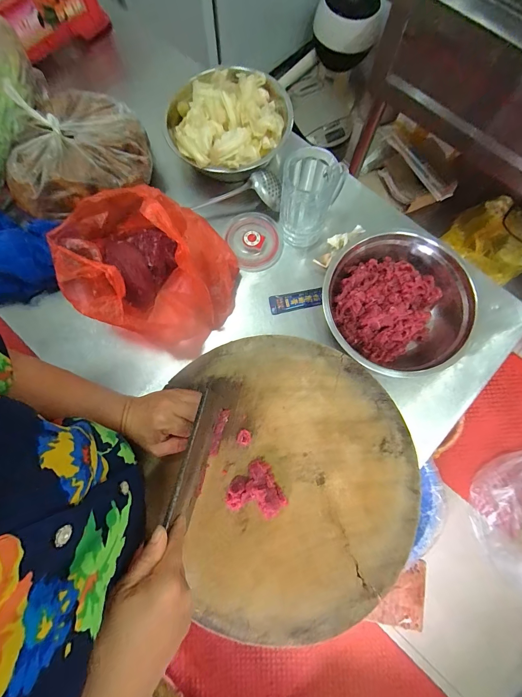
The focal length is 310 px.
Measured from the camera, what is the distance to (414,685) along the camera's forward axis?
1.115 metres

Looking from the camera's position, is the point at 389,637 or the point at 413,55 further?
the point at 389,637

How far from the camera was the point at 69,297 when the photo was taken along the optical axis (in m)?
0.437

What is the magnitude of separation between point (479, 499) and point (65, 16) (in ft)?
5.701

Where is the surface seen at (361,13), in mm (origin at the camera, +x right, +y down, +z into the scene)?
(373, -1238, 1157)

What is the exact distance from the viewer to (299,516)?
0.419 metres

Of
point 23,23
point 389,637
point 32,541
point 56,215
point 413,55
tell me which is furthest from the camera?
point 389,637

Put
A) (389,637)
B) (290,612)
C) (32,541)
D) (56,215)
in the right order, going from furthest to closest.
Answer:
1. (389,637)
2. (56,215)
3. (290,612)
4. (32,541)

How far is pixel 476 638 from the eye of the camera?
109.4 centimetres

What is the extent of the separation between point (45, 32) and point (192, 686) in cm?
178.4

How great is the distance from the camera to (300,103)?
1.313 metres

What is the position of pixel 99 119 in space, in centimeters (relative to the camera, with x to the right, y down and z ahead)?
(-25.1, -35.6, 48.7)

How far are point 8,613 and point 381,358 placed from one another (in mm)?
456

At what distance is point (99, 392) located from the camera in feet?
1.257

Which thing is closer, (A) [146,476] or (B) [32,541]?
(B) [32,541]

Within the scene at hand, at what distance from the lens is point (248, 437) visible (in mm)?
435

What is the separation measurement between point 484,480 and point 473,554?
268 millimetres

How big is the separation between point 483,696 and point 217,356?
1.551 meters

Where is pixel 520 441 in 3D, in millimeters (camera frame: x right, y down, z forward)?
(1004, 358, 1209)

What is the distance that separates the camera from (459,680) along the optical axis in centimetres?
108.8

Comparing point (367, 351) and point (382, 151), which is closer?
point (367, 351)

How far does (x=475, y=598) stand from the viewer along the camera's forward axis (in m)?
1.110

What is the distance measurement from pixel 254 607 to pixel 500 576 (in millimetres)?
1194
